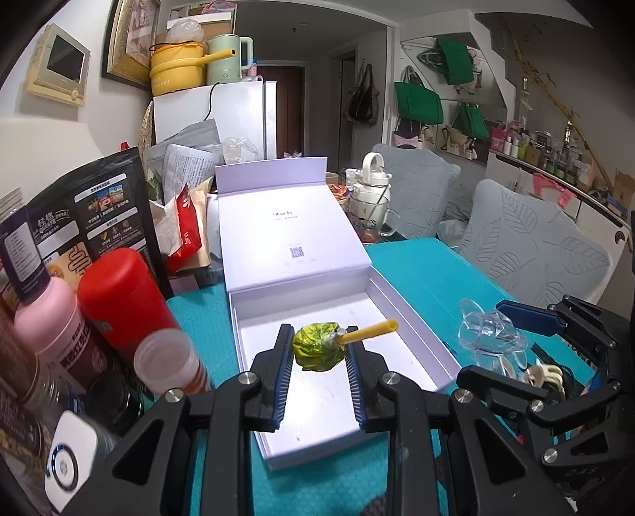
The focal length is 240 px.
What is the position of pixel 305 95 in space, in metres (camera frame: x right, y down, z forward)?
(-0.155, -2.646, 3.035)

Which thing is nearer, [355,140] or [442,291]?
[442,291]

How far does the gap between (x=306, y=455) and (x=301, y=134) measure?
4.027 m

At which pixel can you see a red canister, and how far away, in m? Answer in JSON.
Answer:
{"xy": [122, 301], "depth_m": 0.190}

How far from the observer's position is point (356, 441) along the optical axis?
0.640ft

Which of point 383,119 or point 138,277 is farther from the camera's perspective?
point 383,119

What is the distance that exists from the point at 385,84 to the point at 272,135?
52.46 inches

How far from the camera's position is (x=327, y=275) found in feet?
1.162

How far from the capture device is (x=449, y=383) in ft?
0.674

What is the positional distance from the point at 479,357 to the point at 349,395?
0.588 ft

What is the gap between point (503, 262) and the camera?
1.580 feet

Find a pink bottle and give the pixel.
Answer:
(52, 329)

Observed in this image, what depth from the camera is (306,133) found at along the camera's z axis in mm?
3396

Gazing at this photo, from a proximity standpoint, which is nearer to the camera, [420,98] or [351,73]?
[420,98]

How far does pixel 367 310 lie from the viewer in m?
0.369

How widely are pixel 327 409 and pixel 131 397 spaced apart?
0.210 m

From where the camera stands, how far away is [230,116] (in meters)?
0.779

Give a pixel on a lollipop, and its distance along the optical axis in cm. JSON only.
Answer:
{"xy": [317, 351], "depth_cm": 10.5}

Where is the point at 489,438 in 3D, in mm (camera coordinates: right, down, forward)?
(52, 51, 45)

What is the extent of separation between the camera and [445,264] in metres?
0.466

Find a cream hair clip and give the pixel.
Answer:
(544, 373)

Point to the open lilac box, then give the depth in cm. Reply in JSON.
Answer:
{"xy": [401, 313], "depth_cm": 31.6}
